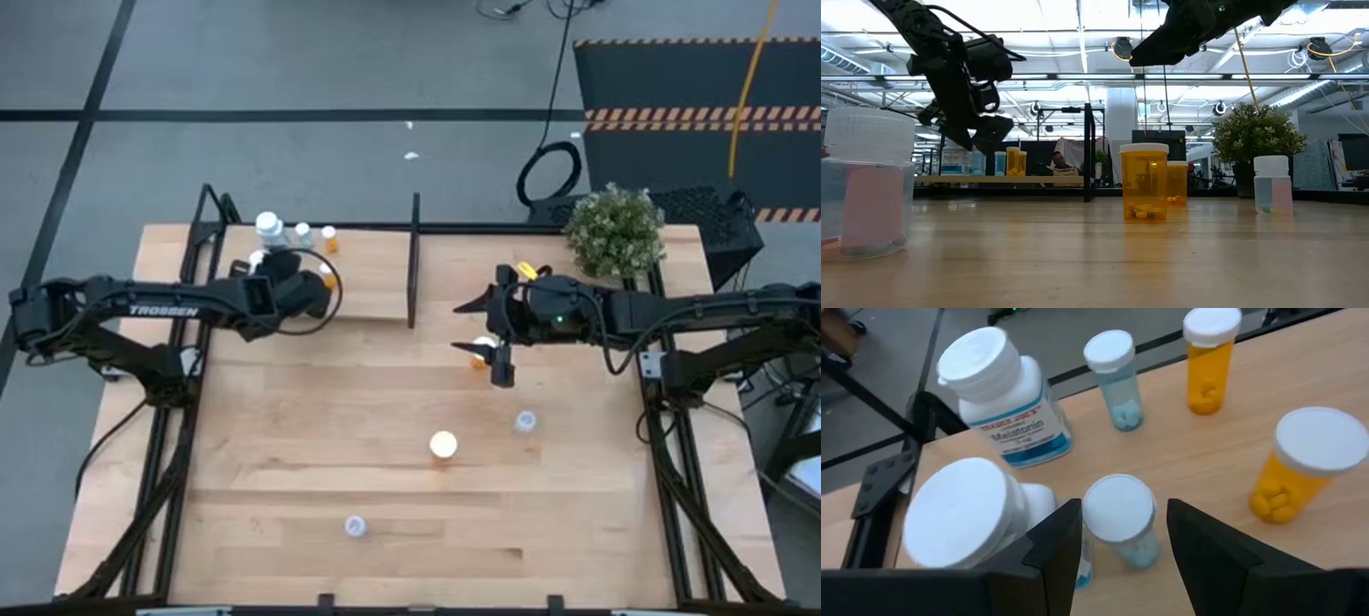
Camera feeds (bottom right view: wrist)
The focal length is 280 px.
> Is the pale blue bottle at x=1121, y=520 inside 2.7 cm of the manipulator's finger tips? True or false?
True.
